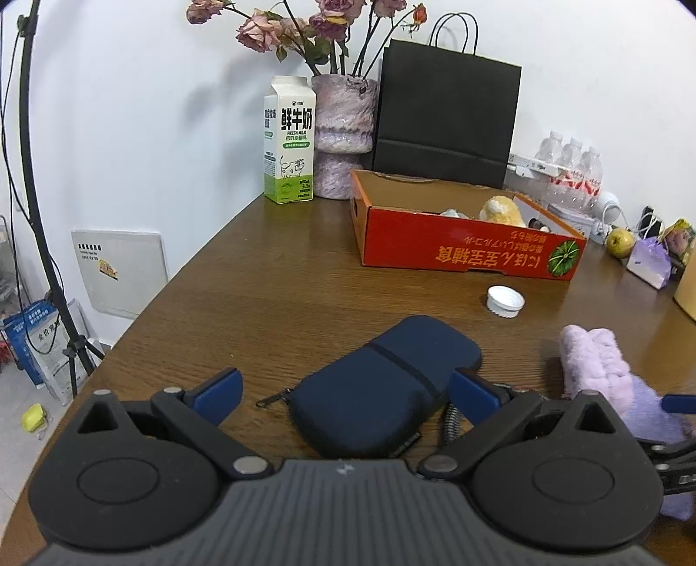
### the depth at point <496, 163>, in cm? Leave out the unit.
53

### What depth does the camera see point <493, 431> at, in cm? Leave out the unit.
7

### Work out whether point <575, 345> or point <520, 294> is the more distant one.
point <520, 294>

